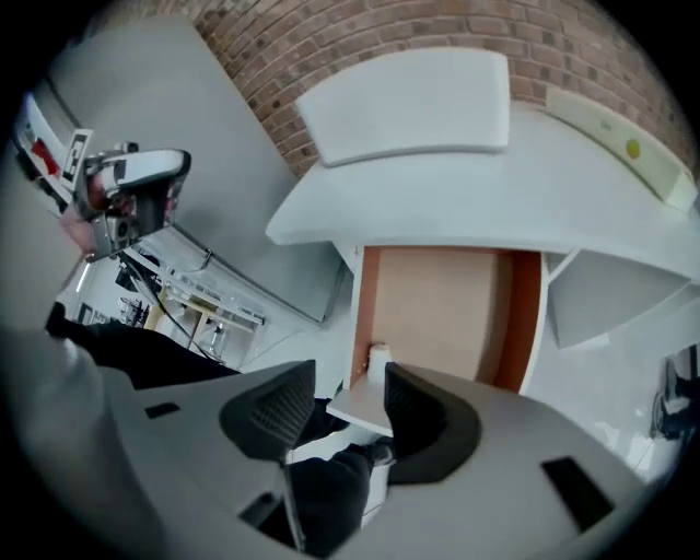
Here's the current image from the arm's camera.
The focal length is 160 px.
How much distance separates the camera from the desk drawer @ <448, 312>? Use a full sentence.
The desk drawer @ <448, 312> has a depth from the camera of 0.293 m.
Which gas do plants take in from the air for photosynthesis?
Carbon dioxide
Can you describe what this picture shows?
A fisheye view past a gripper's dark jaws shows an open drawer with a small white object inside, below a white surface near a brick wall, with people's legs and another gripper-like device nearby.
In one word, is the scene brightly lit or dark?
Bright
How far into the scene is the spot at <360, 360>, counting from the camera? Use a full sentence.
From the lens, the spot at <360, 360> is about 0.299 m away.
Looking at this photo, is the spot at <327, 383> farther from the camera than the spot at <470, 276>? Reply YES or NO.
YES
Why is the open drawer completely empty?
It isn't; there's a small white object in it.
